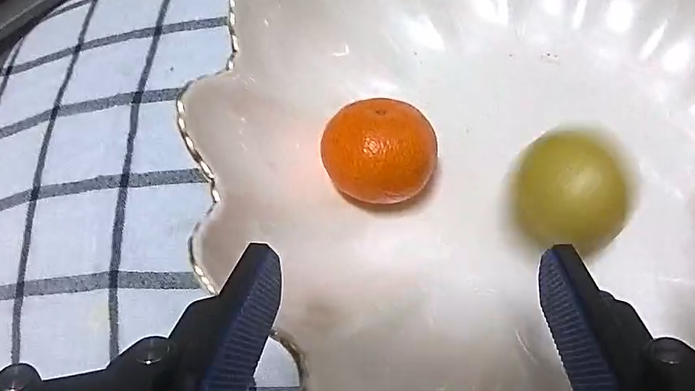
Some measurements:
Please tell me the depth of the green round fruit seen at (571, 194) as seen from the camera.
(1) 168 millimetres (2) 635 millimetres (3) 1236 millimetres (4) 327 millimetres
(1) 168 millimetres
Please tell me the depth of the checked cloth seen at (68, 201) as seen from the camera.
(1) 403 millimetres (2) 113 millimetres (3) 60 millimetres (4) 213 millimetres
(4) 213 millimetres
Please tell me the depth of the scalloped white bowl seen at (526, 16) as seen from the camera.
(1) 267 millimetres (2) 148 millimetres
(1) 267 millimetres
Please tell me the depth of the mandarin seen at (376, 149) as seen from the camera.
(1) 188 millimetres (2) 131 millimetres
(1) 188 millimetres
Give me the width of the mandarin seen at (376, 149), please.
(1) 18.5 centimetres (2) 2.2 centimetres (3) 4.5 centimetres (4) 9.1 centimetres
(3) 4.5 centimetres
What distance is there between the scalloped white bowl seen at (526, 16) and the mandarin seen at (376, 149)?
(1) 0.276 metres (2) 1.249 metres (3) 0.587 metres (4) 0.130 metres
(4) 0.130 metres
